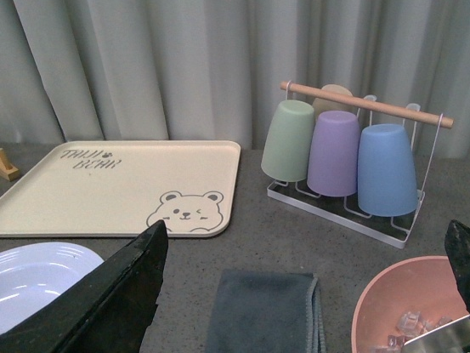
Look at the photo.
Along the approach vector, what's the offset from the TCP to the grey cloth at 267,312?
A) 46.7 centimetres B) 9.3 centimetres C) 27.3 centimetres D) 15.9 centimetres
D) 15.9 centimetres
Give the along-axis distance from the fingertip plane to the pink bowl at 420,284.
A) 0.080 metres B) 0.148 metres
B) 0.148 metres
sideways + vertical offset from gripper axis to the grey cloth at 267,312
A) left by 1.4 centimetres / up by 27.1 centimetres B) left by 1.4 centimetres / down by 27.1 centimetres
B) left by 1.4 centimetres / down by 27.1 centimetres
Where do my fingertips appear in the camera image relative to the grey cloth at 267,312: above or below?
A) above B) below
A) above
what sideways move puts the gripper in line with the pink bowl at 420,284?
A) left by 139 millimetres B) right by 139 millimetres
B) right by 139 millimetres
